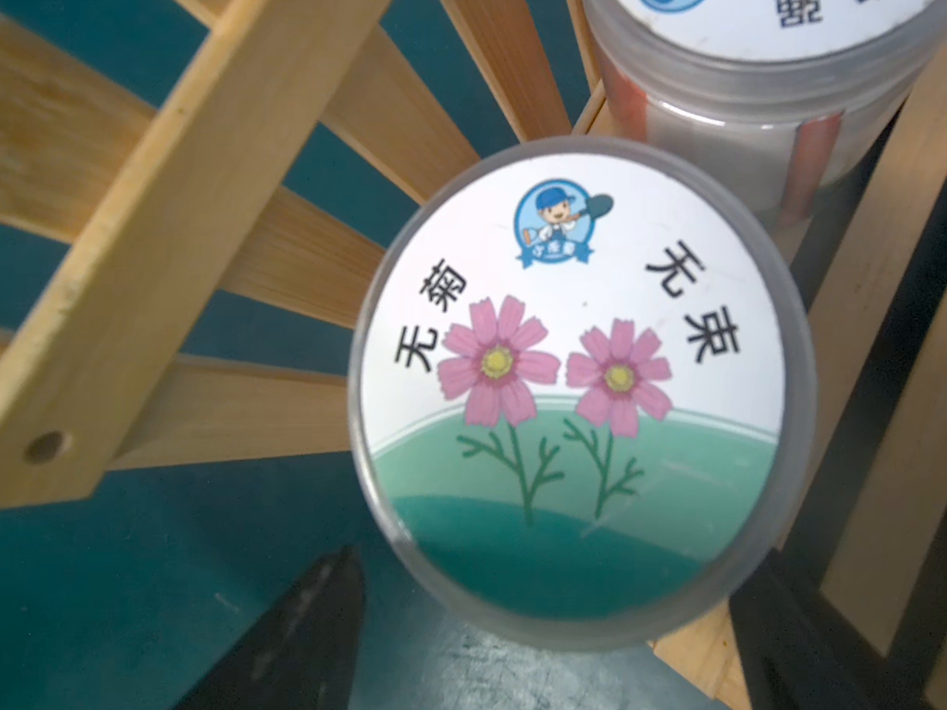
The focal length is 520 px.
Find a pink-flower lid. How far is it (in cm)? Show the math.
Position in the image: (577, 383)
Edge pixels: (351, 386), (813, 400)
Size in the image = √((813 - 351)² + (400 - 386)²) = 462 px
Physical size ≈ 8.0 cm
Depth = focal length × physical size / size in the image = 520 × 8.0 / 462 = 9.0 cm
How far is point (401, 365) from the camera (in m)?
0.096
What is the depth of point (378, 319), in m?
0.100
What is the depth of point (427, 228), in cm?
10.3
